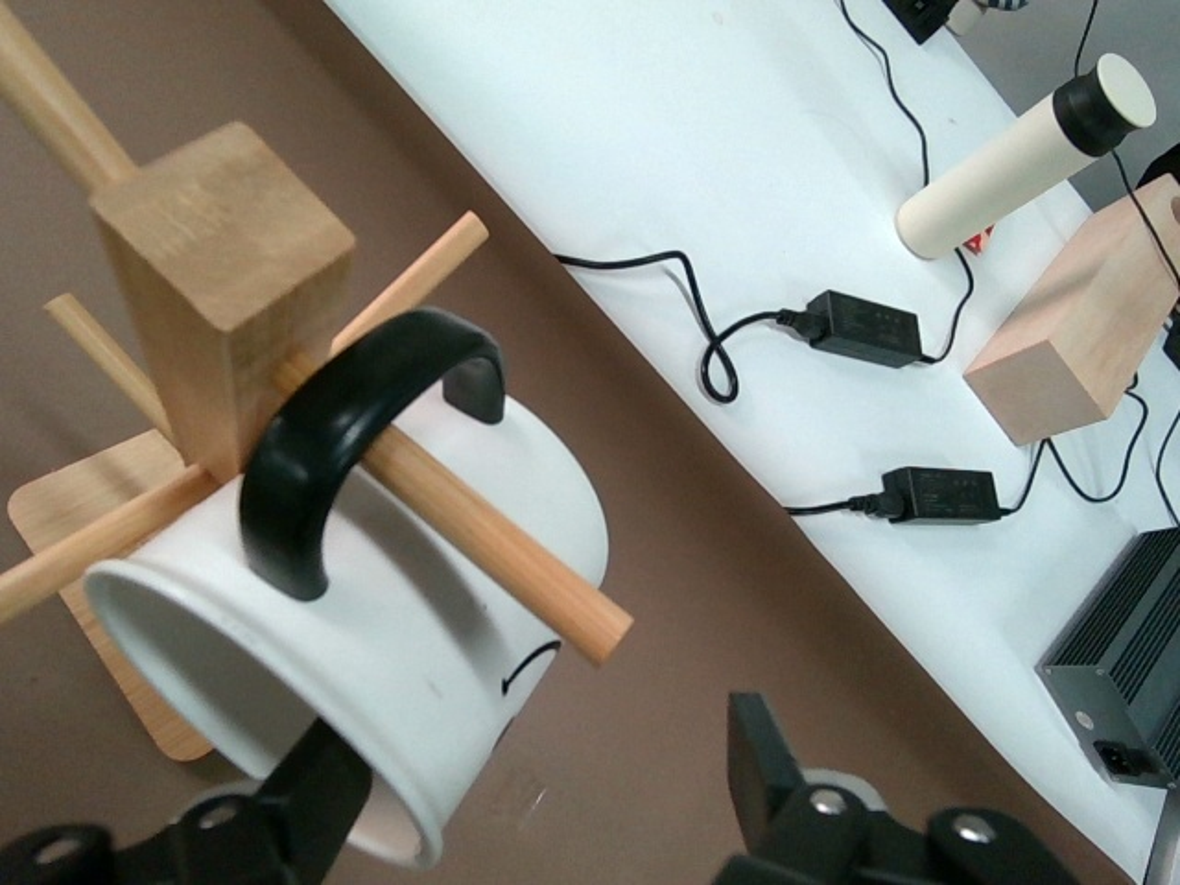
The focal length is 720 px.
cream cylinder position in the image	<1026, 155>
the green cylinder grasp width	Green cylinder not found.
